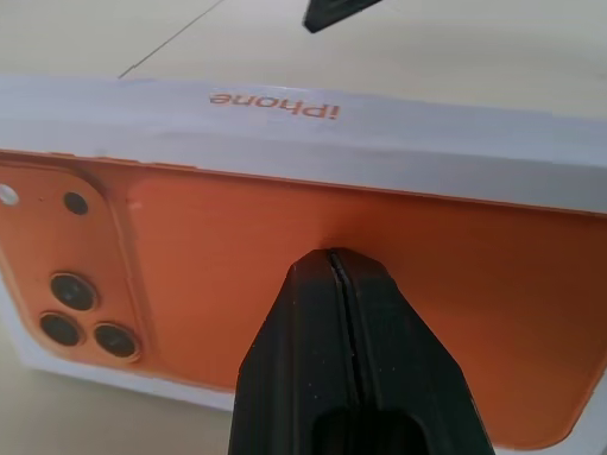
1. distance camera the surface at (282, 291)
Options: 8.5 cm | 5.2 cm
8.5 cm
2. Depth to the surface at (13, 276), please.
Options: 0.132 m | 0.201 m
0.132 m
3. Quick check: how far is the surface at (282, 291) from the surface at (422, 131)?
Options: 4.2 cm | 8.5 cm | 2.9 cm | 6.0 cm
4.2 cm
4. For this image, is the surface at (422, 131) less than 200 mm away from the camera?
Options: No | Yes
Yes
